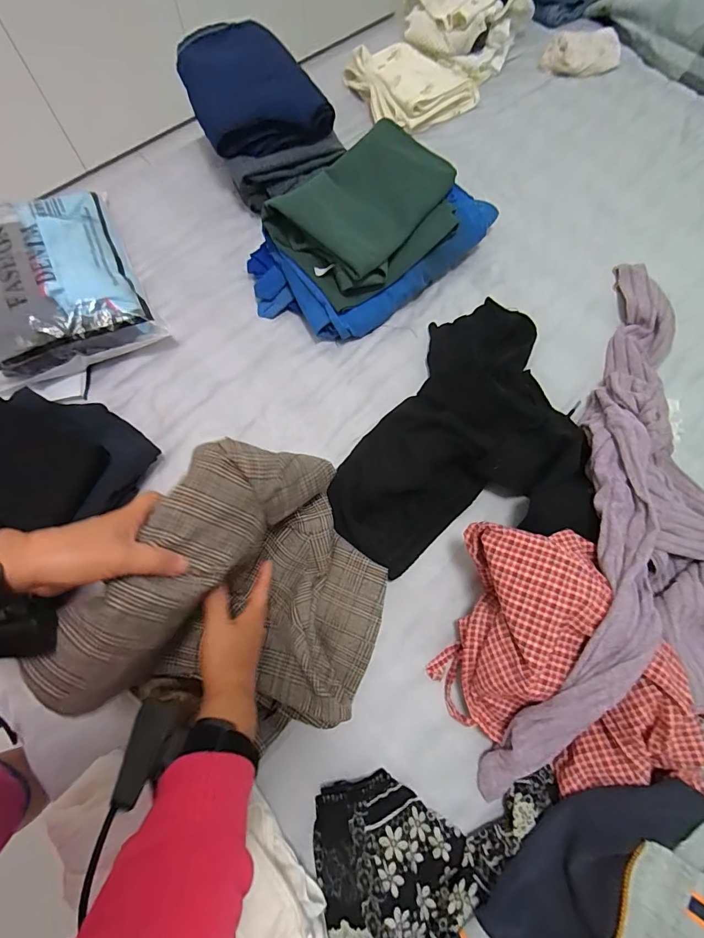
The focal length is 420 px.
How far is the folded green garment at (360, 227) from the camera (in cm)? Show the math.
Edges: (299, 266), (447, 160)
True span ≈ 27.3 cm
Apparent span = √((447 - 299)² + (266 - 160)²) = 182 px
Depth = focal length · true span / apparent span = 420 · 27.3 / 182 = 63.0 cm
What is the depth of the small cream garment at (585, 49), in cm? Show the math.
Edges: (541, 57), (621, 52)
True span ≈ 16.9 cm
Apparent span = √((621 - 541)² + (57 - 52)²) = 80 px
Depth = focal length · true span / apparent span = 420 · 16.9 / 80 = 88.7 cm
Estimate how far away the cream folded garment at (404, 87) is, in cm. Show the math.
Edges: (353, 50), (469, 111)
True span ≈ 25.7 cm
Apparent span = √((469 - 353)² + (111 - 50)²) = 131 px
Depth = focal length · true span / apparent span = 420 · 25.7 / 131 = 82.4 cm
